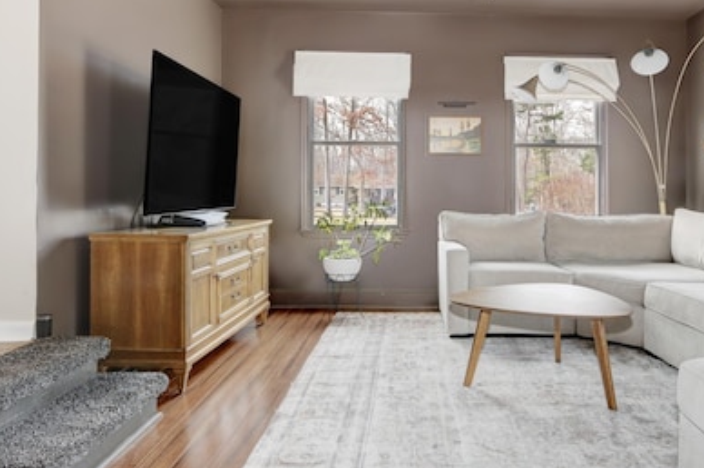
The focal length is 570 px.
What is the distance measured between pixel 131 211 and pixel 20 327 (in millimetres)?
1002

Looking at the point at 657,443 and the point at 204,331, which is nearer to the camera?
the point at 657,443

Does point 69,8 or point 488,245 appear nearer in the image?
point 69,8

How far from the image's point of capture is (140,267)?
3.03 m

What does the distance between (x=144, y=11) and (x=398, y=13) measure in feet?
7.10

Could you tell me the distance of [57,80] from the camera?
2910 millimetres

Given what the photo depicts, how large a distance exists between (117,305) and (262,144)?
2.40m

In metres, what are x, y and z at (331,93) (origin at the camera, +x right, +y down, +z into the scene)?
(-0.16, -1.22, 4.95)

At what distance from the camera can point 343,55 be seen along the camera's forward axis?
4.90 meters

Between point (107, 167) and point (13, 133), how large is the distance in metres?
0.64

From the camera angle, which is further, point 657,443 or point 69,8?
point 69,8

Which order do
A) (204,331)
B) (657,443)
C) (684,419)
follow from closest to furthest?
(684,419)
(657,443)
(204,331)

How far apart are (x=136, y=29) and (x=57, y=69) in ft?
2.86

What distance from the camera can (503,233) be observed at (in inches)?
169

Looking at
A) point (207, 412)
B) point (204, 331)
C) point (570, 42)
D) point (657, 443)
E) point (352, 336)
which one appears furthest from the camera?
point (570, 42)

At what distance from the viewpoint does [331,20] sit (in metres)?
4.98

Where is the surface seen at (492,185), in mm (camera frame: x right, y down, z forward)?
(1269, -434, 4988)

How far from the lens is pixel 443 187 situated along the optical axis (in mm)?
5037

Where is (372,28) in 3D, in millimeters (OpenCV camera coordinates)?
(196, -1818, 4958)

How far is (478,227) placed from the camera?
4332 millimetres

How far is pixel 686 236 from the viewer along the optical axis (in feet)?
12.9

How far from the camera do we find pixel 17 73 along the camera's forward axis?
2.76m

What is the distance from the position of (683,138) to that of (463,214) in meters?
2.32
